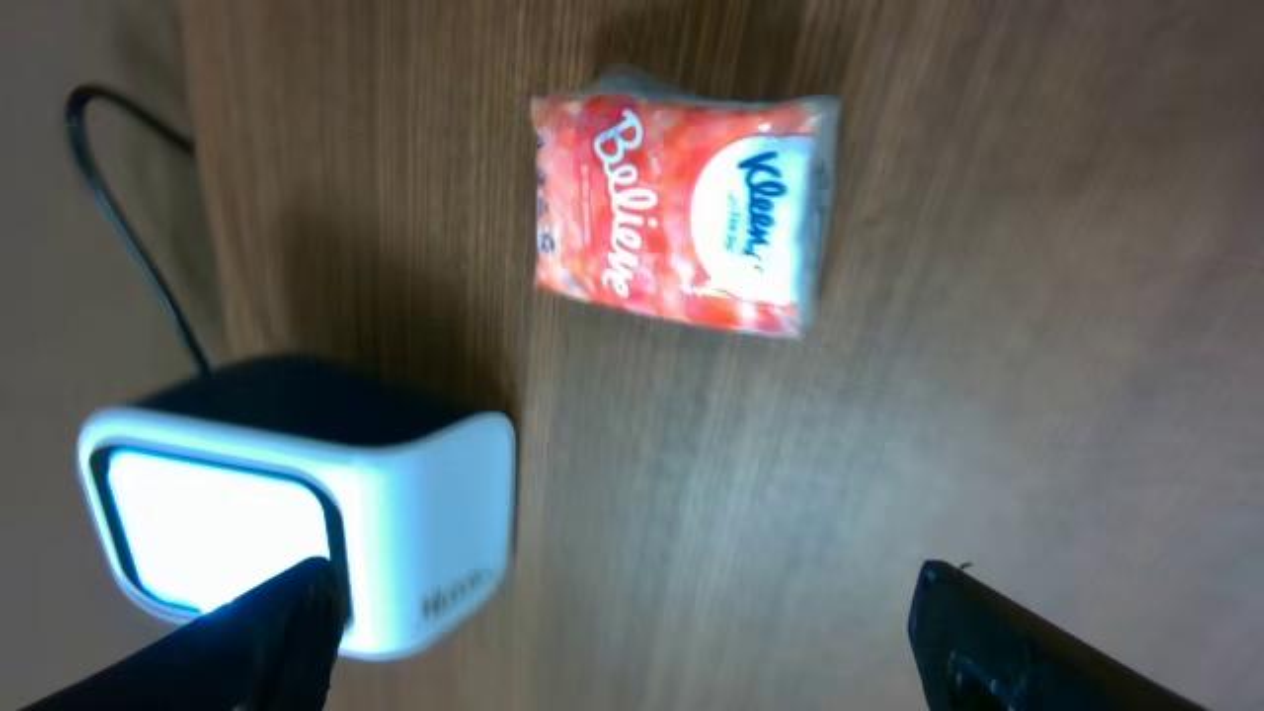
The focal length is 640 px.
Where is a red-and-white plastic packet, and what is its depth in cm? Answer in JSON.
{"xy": [682, 178], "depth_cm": 14.4}
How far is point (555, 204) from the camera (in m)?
0.163
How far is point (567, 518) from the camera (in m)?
0.251
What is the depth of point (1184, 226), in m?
0.138
